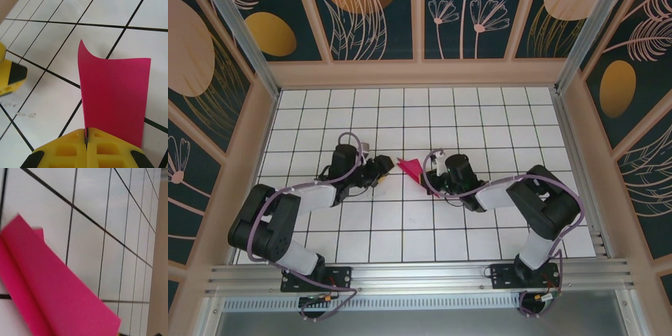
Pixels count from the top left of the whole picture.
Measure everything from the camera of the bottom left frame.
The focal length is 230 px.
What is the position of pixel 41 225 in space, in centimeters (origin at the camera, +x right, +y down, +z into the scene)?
(-3.7, -2.3, 20.5)

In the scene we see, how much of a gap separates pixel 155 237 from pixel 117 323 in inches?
23.01

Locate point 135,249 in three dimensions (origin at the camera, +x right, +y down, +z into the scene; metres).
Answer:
(0.106, -0.004, 0.511)

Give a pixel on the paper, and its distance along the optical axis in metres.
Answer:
(53, 304), 0.166 metres

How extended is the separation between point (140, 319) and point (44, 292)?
47.6cm

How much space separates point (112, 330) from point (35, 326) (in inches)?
2.37

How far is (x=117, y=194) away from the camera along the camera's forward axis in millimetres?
389

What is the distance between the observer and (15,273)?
162 millimetres

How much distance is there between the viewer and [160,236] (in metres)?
0.78

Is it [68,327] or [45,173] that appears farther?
[45,173]

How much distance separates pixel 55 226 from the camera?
0.23m

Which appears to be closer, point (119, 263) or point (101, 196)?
point (101, 196)

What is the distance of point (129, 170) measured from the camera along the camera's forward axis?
0.45m

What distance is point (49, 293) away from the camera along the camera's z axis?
163 millimetres

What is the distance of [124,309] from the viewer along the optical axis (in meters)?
0.45

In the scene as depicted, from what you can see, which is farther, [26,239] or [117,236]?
[117,236]

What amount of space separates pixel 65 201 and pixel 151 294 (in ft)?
1.92

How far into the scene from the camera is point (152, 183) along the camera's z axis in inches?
25.44
